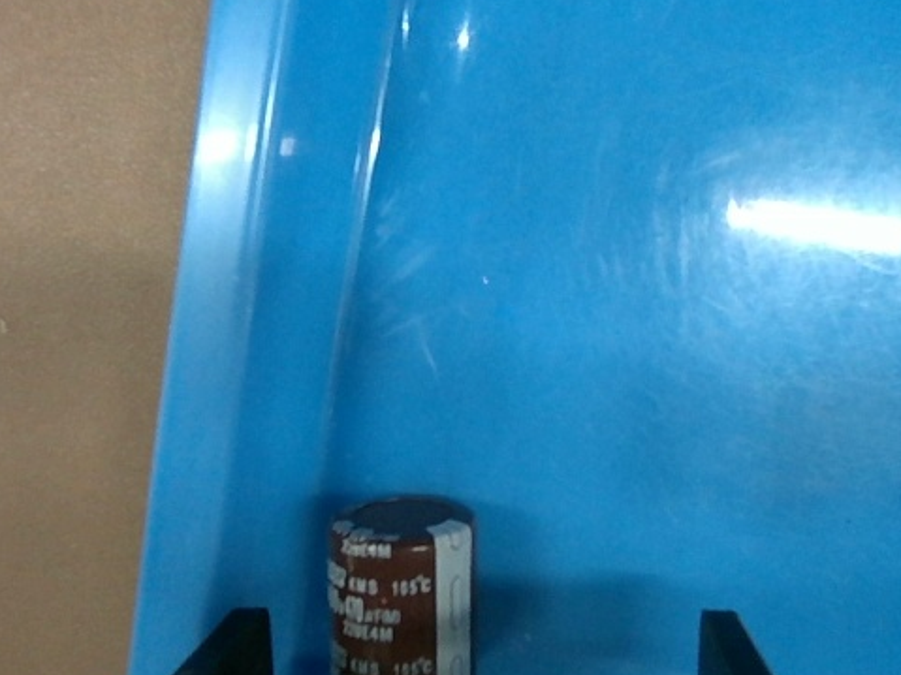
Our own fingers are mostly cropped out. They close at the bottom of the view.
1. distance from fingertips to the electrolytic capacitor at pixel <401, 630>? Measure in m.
I estimate 0.037 m.
